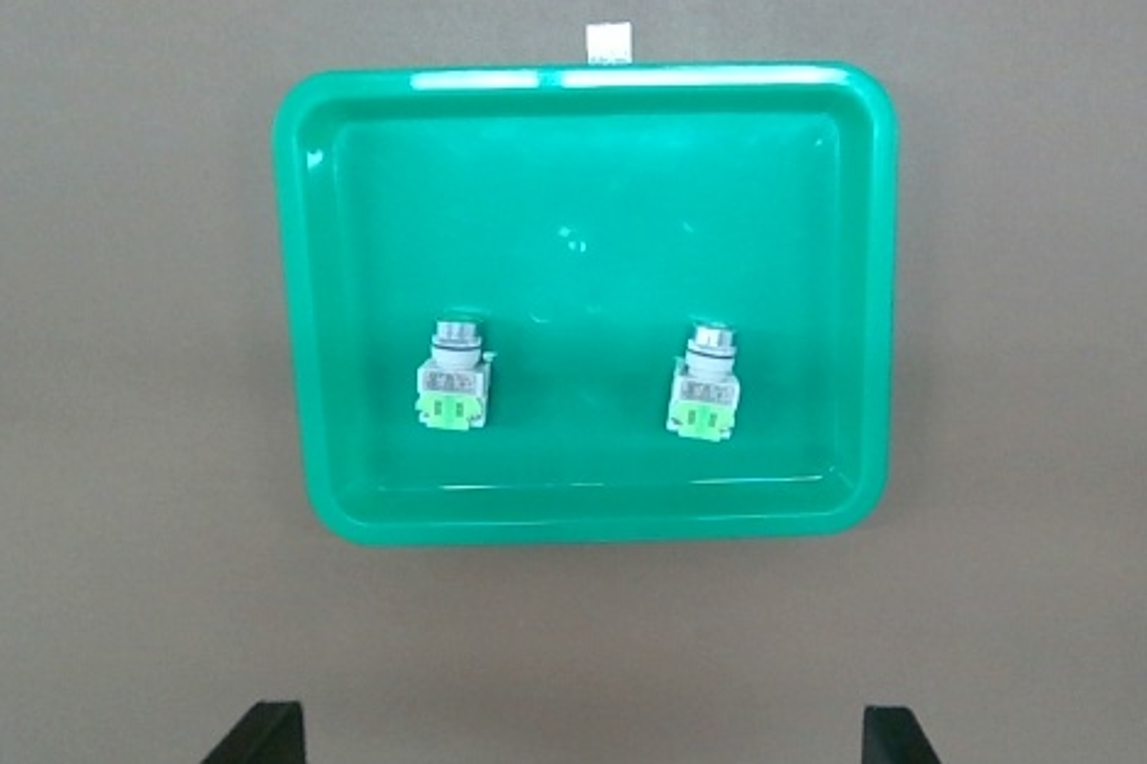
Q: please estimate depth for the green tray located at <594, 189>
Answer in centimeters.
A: around 53.7 cm
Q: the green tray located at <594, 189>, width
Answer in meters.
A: around 0.334 m
